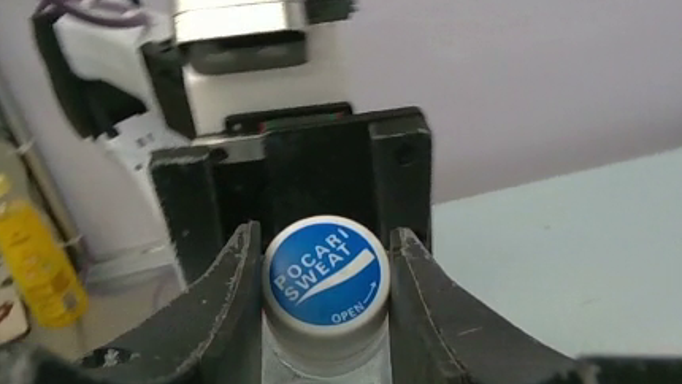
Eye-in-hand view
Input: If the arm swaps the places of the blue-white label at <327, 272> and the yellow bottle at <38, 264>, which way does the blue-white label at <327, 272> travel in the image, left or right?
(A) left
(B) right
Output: (A)
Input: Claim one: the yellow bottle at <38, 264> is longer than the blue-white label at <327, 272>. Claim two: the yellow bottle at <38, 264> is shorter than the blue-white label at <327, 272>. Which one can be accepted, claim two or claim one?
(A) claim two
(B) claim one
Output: (B)
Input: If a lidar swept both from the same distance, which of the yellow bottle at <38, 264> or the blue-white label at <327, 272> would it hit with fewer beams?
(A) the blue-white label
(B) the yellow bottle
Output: (A)
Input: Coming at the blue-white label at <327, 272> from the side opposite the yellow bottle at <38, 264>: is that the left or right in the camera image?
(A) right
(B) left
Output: (A)
